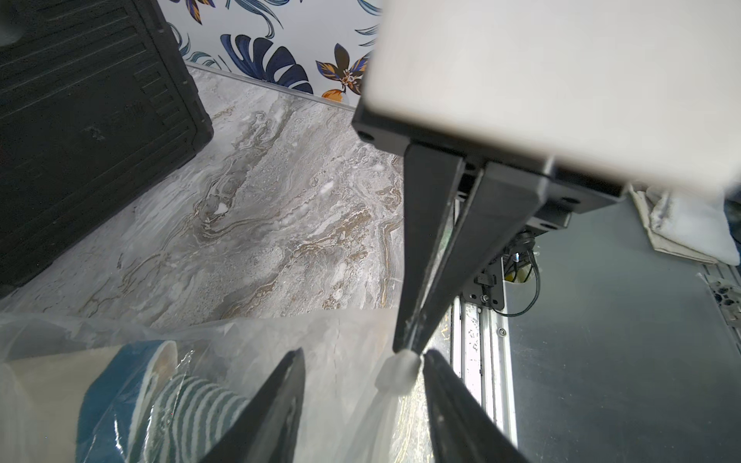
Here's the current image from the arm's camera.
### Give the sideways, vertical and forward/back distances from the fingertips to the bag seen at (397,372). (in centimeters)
1.2 centimeters right / 0.6 centimeters down / 0.3 centimeters forward

